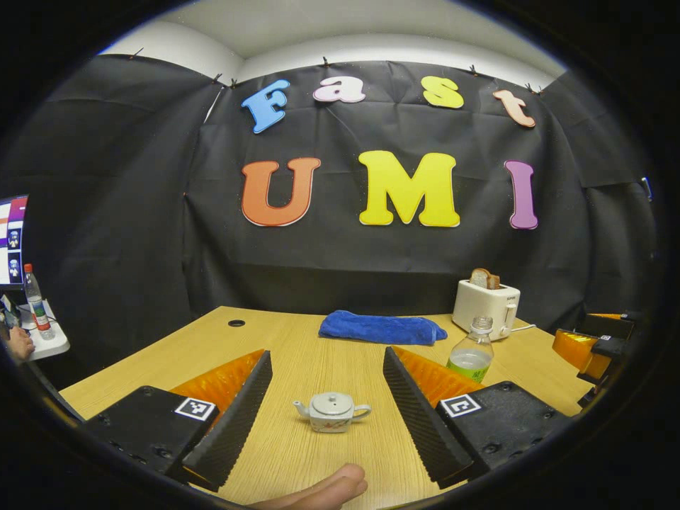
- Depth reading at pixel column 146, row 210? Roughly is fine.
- 24 in
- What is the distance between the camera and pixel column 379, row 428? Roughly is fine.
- 9 in
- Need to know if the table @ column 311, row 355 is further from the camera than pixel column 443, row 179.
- no
